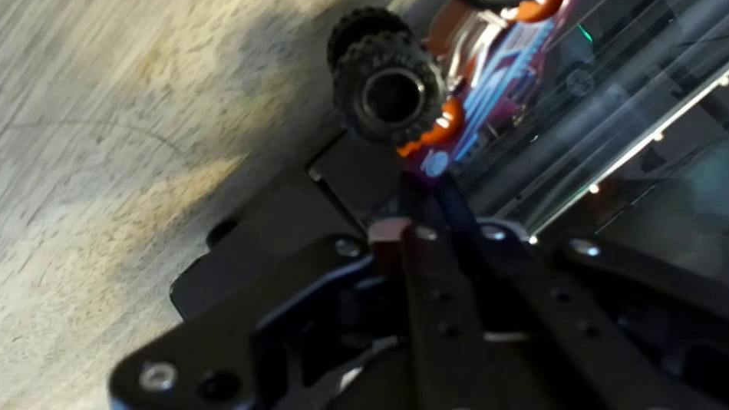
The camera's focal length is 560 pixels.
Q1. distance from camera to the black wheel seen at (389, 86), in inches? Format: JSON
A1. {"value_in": 5.4}

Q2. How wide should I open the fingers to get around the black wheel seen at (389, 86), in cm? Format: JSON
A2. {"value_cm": 2.9}

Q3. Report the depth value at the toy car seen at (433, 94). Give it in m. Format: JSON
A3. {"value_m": 0.140}

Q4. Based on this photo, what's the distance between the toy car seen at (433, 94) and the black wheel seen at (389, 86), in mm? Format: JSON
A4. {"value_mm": 12}

